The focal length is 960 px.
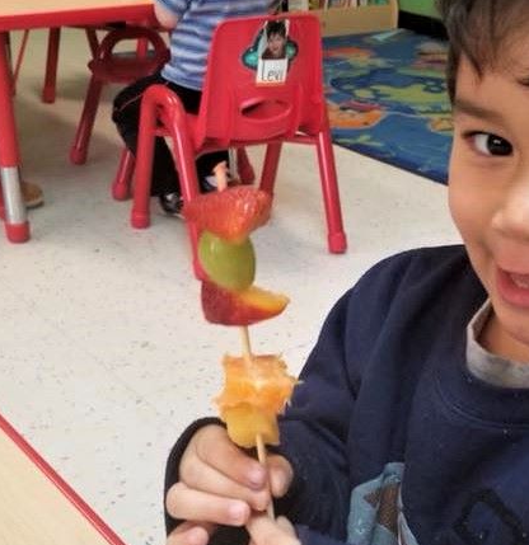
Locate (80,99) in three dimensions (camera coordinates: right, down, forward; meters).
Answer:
(-0.84, -0.79, 4.46)

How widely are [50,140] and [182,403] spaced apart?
2.04m

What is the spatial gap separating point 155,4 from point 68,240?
0.75 meters

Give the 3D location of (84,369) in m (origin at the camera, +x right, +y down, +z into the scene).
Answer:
(-0.42, 0.22, 2.26)

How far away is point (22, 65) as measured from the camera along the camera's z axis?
494cm

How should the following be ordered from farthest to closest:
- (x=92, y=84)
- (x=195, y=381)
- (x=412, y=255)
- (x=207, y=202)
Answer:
1. (x=92, y=84)
2. (x=195, y=381)
3. (x=412, y=255)
4. (x=207, y=202)

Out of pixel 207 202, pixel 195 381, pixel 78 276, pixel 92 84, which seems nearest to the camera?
pixel 207 202

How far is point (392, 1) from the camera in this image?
5857mm

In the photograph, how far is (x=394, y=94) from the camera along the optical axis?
4494mm

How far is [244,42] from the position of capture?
247cm

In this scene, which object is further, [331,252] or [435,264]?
[331,252]

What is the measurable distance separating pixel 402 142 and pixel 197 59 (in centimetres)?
130

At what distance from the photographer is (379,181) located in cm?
349

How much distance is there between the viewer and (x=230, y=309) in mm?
630

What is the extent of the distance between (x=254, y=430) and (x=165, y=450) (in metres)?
1.36

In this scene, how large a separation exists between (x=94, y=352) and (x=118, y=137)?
1761 millimetres

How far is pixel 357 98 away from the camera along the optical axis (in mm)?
4435

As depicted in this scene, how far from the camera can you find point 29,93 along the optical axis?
453cm

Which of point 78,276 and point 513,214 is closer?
point 513,214

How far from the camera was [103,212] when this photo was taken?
3158 millimetres

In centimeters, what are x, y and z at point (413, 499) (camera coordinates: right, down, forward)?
(13, 20, 82)

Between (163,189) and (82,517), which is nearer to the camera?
(82,517)

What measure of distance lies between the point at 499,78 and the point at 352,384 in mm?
373
